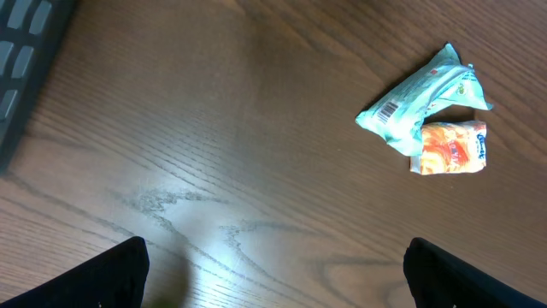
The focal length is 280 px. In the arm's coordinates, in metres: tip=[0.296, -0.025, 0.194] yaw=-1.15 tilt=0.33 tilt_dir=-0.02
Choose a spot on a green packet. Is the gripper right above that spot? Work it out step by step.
Green packet: at (424, 97)
Where the gripper would land: (246, 156)
Gap right in the picture ≈ 0.168 m
Gap up in the picture ≈ 0.065 m
Picture right, in the arm's axes = (cos(yaw), sin(yaw)) = (cos(-1.15), sin(-1.15)) = (0.408, -0.913)
Picture up, in the arm's axes = (-sin(yaw), cos(yaw)) = (0.913, 0.408)
Move = gap right · picture right + gap up · picture up = 0.168 · (0.408, -0.913) + 0.065 · (0.913, 0.408) = (0.128, -0.127) m
Goal = tip + move = (0.296, -0.025) + (0.128, -0.127) = (0.424, -0.152) m
Distance to move = √(0.128² + (-0.127)²) = 0.180 m
Lined up (within 0.02 m)? 0.180 ≥ 0.02, so no
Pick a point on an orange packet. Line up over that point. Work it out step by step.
Orange packet: at (450, 147)
Where the gripper would land: (246, 156)
Gap right in the picture ≈ 0.211 m
Gap up in the picture ≈ 0.014 m
Picture right, in the arm's axes = (cos(yaw), sin(yaw)) = (cos(-1.15), sin(-1.15)) = (0.408, -0.913)
Picture up, in the arm's axes = (-sin(yaw), cos(yaw)) = (0.913, 0.408)
Move = gap right · picture right + gap up · picture up = 0.211 · (0.408, -0.913) + 0.014 · (0.913, 0.408) = (0.099, -0.187) m
Goal = tip + move = (0.296, -0.025) + (0.099, -0.187) = (0.395, -0.212) m
Distance to move = √(0.099² + (-0.187)²) = 0.212 m
Lined up to begin with (within 0.02 m)? 0.212 ≥ 0.02, so no
